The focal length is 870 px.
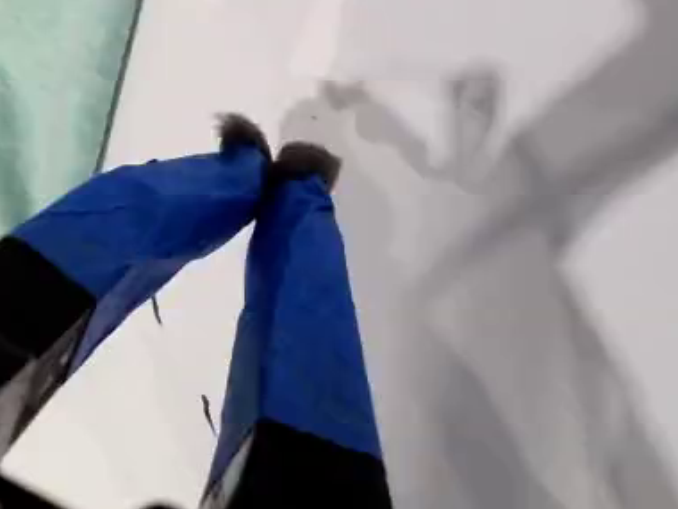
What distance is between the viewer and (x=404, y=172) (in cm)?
17.9

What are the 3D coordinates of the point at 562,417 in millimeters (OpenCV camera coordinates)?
(42, 31, 170)

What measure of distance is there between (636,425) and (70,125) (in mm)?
164

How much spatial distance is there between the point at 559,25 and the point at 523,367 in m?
0.064

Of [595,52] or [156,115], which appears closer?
[595,52]

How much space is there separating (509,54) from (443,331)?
2.24 inches

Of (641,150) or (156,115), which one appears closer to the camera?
(641,150)

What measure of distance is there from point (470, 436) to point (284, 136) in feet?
0.250

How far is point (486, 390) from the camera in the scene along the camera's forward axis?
0.179m

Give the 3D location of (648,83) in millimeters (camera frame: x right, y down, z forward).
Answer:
(49, -28, 146)

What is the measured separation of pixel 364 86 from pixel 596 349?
0.068m

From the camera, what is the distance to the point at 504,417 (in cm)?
17.8

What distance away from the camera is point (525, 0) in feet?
0.508

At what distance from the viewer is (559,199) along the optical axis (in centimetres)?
16.0

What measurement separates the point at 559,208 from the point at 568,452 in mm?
47

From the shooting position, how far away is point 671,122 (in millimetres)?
146

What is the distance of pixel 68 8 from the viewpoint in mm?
225

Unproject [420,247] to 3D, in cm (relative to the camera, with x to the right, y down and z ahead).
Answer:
(1.6, -0.1, 18.1)

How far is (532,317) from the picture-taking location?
0.555ft

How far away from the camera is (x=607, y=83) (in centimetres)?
15.0
